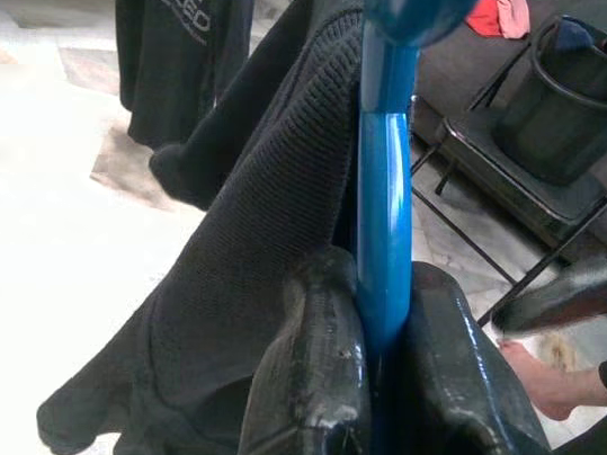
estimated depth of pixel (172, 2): 87 cm.
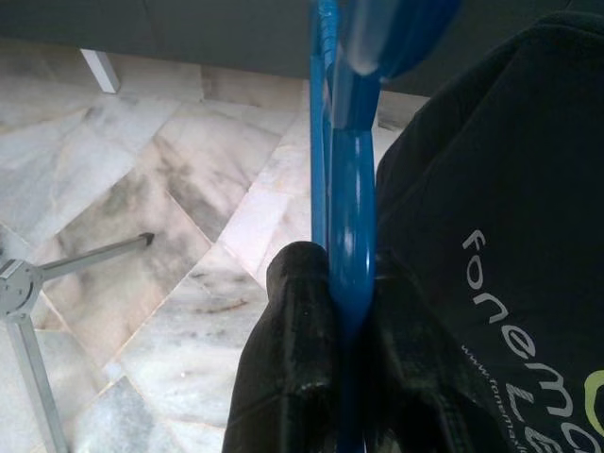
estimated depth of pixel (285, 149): 103 cm.
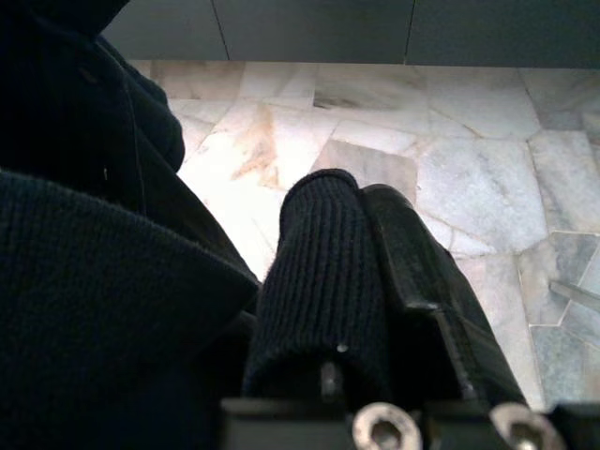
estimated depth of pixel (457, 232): 84 cm.
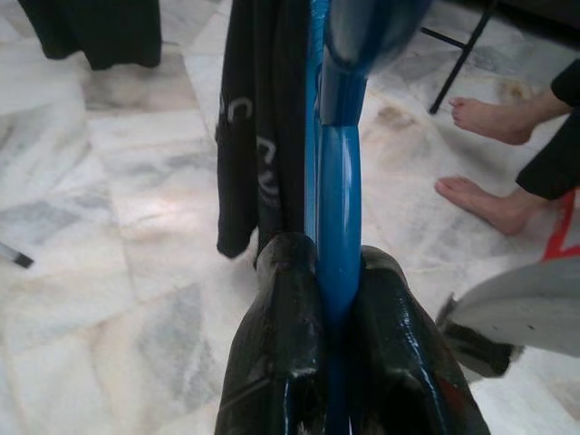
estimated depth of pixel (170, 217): 92 cm.
